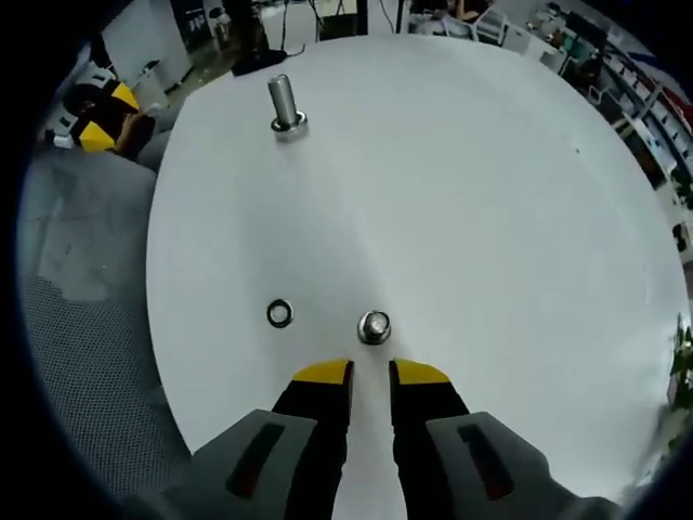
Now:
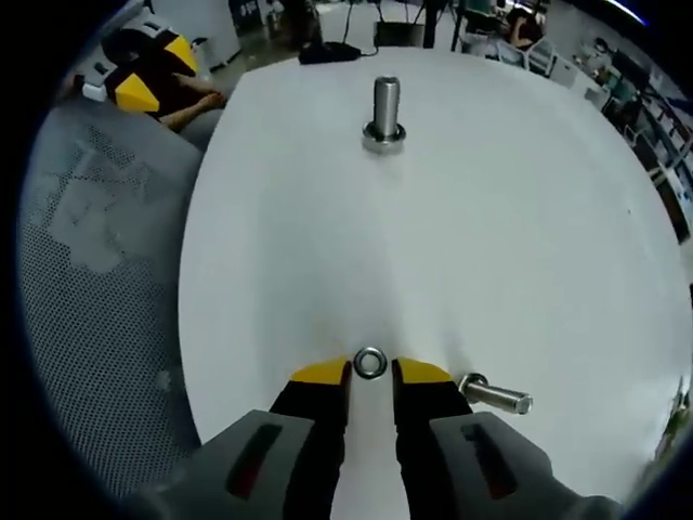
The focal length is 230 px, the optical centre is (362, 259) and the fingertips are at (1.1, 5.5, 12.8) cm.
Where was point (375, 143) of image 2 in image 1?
[281, 133]
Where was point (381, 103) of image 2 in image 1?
[278, 98]
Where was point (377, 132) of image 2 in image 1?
[283, 123]
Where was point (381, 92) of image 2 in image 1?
[276, 89]
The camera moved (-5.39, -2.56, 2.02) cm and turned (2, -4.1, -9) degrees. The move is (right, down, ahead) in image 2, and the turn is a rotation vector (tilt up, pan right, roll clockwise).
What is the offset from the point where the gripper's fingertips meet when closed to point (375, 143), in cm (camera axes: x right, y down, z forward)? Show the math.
Match in image 1: (281, 133)
Lens distortion: too large to triangulate
Estimated depth ≈ 17.3 cm
Right of the camera ≈ 1.0 cm
Down from the camera ≈ -9.6 cm
Offset = (right, down, depth) − fingertips = (1.0, -9.6, 17.3) − (1.1, 5.5, 12.8) = (-0.1, -15.1, 4.5) cm
Would closing now pinch that exact spot? no
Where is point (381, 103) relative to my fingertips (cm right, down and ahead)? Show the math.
Match in image 1: (278, 98)
Lens distortion: too large to triangulate
Estimated depth ≈ 14.3 cm
Right of the camera ≈ 1.4 cm
Down from the camera ≈ -11.7 cm
Offset = (right, down, depth) − fingertips = (1.4, -11.7, 14.3) − (1.1, 5.5, 12.8) = (0.3, -17.2, 1.5) cm
Would closing now pinch that exact spot? no
